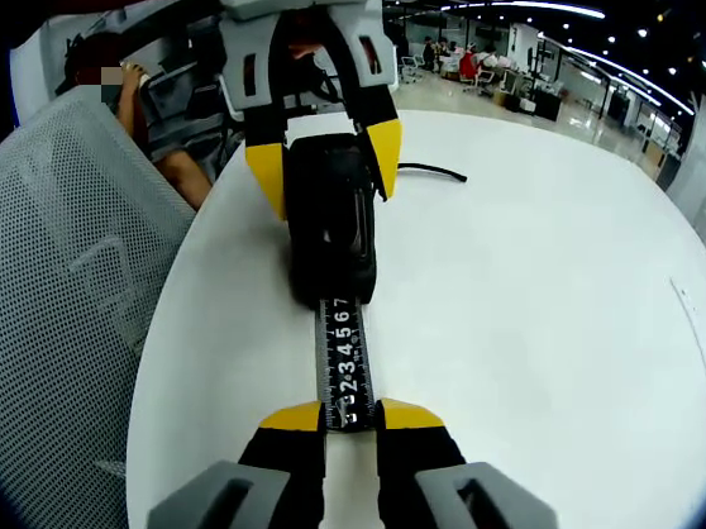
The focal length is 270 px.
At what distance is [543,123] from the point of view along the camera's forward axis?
9.383 feet

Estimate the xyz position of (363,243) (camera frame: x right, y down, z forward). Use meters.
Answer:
(0.005, -0.010, 0.133)

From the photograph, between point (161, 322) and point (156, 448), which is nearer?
point (156, 448)

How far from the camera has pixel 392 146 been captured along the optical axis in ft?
0.46

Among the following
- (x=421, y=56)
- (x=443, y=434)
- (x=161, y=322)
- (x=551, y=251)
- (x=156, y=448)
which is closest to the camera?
(x=443, y=434)

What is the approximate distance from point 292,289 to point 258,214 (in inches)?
3.81

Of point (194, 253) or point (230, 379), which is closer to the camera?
point (230, 379)

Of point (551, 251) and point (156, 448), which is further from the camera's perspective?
point (551, 251)

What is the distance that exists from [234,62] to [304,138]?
6.5cm

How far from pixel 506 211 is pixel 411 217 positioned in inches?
3.95

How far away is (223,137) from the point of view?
1142 millimetres

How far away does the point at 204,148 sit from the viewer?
1.11m

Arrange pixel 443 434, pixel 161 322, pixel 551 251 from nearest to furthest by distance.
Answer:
pixel 443 434 < pixel 161 322 < pixel 551 251

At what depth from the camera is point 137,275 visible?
0.17 meters

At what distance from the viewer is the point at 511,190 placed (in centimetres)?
25.3

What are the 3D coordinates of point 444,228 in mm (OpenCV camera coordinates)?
(75, -30, 210)

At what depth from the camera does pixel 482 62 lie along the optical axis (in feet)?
10.06

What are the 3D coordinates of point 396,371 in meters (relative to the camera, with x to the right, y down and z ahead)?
(0.023, 0.057, 0.134)

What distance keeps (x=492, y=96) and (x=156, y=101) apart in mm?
4383

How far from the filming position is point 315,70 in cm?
81.1

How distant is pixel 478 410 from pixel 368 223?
11.5 centimetres

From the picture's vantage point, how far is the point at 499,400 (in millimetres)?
117

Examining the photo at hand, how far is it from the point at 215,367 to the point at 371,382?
0.09 meters
